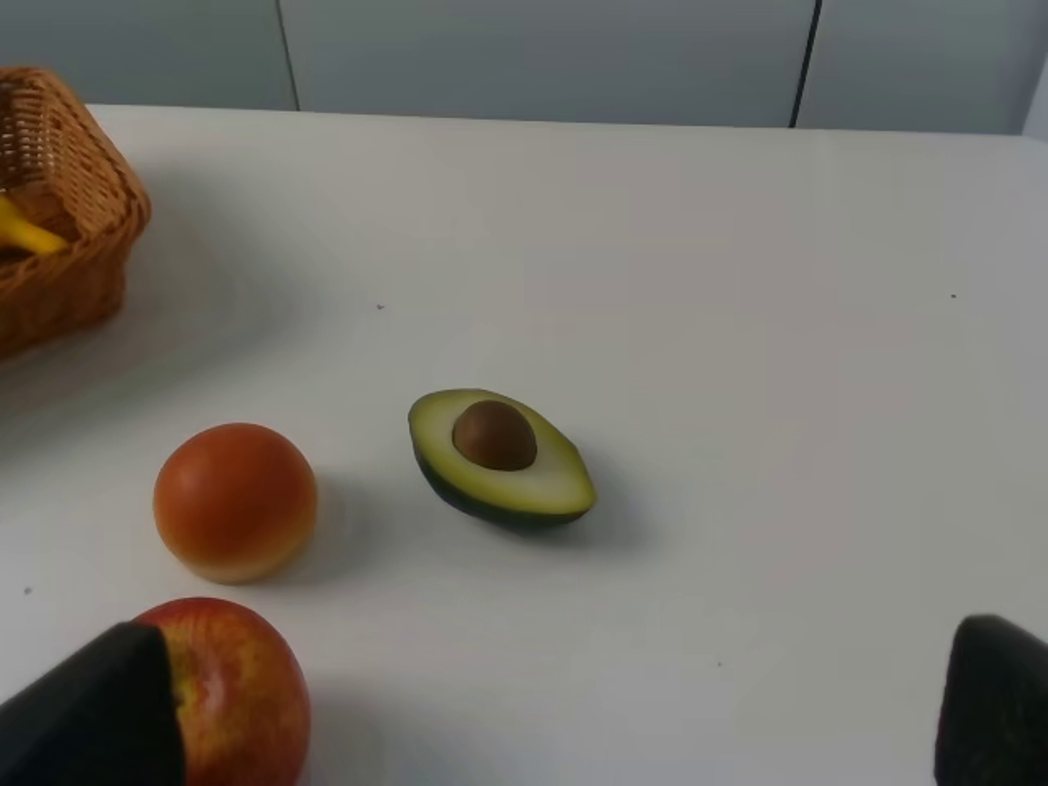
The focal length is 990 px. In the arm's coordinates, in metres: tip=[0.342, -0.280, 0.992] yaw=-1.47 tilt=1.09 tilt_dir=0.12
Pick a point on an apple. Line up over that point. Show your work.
Apple: at (238, 683)
Where the gripper would land: below the image
Error right in the image ≈ -0.096 m
Error up in the image ≈ 0.083 m
Image right, in the arm's axes = (cos(yaw), sin(yaw)) = (cos(-1.47), sin(-1.47)) = (0.101, -0.995)
Image up, in the arm's axes = (-sin(yaw), cos(yaw)) = (0.995, 0.101)
Move = error right · image right + error up · image up = -0.096 · (0.101, -0.995) + 0.083 · (0.995, 0.101) = (0.073, 0.104) m
Goal = tip + move = (0.342, -0.280) + (0.073, 0.104) = (0.415, -0.176) m
Length of the move = √(0.073² + 0.104²) = 0.127 m
Lined up to begin with (within 0.02 m)? 0.127 ≥ 0.02, so no
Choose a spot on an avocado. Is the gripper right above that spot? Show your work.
Avocado: at (493, 457)
Where the gripper would land: below the image
Error right in the image ≈ -0.016 m
Error up in the image ≈ 0.199 m
Image right, in the arm's axes = (cos(yaw), sin(yaw)) = (cos(-1.47), sin(-1.47)) = (0.101, -0.995)
Image up, in the arm's axes = (-sin(yaw), cos(yaw)) = (0.995, 0.101)
Move = error right · image right + error up · image up = -0.016 · (0.101, -0.995) + 0.199 · (0.995, 0.101) = (0.196, 0.036) m
Goal = tip + move = (0.342, -0.280) + (0.196, 0.036) = (0.538, -0.244) m
Length of the move = √(0.196² + 0.036²) = 0.199 m
Lined up (within 0.02 m)? 0.199 ≥ 0.02, so no
